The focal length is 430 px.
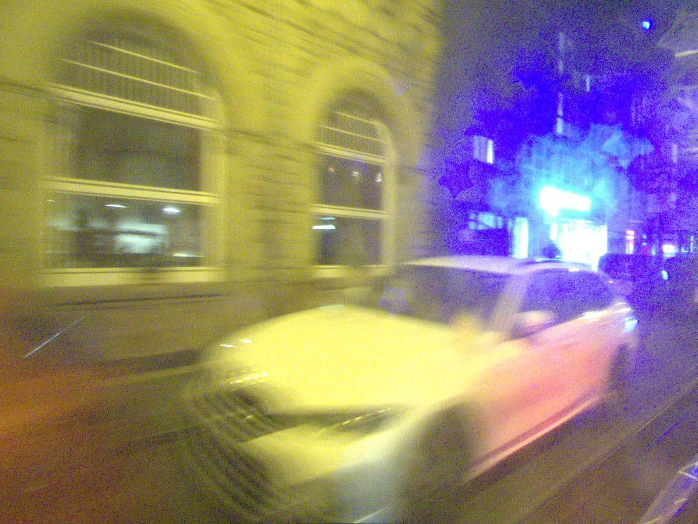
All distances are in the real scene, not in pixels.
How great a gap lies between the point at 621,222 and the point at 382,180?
24.5 meters

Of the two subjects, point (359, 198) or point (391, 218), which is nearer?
point (391, 218)

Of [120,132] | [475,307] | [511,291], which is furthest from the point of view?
[120,132]

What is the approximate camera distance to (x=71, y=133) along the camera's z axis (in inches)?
187

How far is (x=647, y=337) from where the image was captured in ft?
26.1

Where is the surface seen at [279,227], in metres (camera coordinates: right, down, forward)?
(-0.96, -0.46, 5.96)

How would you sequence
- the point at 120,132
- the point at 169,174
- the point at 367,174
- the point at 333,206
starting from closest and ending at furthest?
the point at 120,132, the point at 169,174, the point at 333,206, the point at 367,174

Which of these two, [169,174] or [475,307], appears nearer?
[475,307]

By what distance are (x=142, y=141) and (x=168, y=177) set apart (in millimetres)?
471

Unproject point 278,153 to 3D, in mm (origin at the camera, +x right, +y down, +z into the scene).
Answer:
(-966, -1427, 5900)

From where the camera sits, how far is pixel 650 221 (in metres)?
32.9

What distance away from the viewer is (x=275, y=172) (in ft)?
18.8

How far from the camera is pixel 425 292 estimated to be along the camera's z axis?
4.61 m

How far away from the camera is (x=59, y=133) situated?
4541 millimetres

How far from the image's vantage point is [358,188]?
29.2 ft

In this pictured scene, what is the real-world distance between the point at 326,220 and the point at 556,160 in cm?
1524

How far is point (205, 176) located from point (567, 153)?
68.6 feet

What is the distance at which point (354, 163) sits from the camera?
890 cm

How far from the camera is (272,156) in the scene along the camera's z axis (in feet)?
18.9

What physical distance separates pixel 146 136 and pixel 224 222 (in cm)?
131

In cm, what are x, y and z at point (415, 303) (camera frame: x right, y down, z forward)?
(67, 41, 444)

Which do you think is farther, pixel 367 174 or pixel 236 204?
pixel 367 174

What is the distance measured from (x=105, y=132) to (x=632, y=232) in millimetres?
29918
